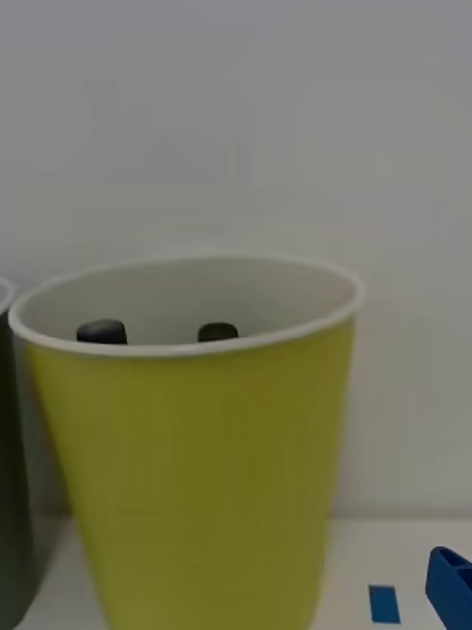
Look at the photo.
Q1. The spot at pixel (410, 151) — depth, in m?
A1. Somewhere near 0.434 meters.

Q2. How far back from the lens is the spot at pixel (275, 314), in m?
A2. Looks like 0.438 meters.

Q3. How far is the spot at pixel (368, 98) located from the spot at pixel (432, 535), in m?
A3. I'd say 0.334 meters.

